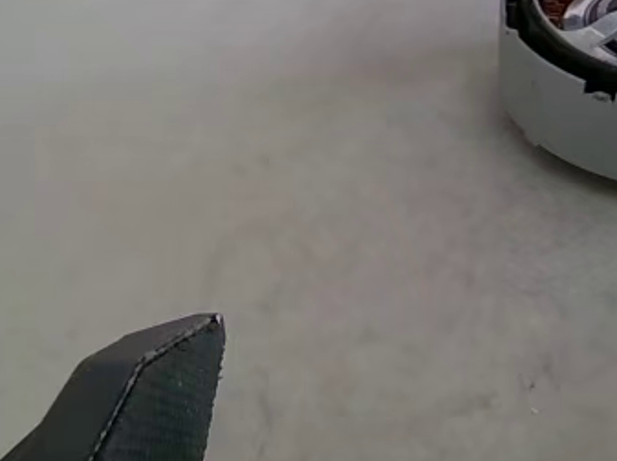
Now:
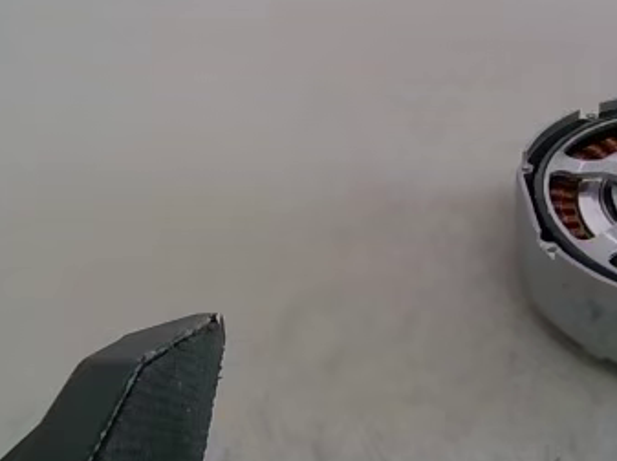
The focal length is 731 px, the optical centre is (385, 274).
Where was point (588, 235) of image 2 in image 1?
moved
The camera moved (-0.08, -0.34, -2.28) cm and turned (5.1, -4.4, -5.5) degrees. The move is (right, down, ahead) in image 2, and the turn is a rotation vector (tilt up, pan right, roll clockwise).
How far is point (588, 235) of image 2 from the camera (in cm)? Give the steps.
Same point in image 1: it moved, so can't triangulate
Depth ≈ 19.3 cm
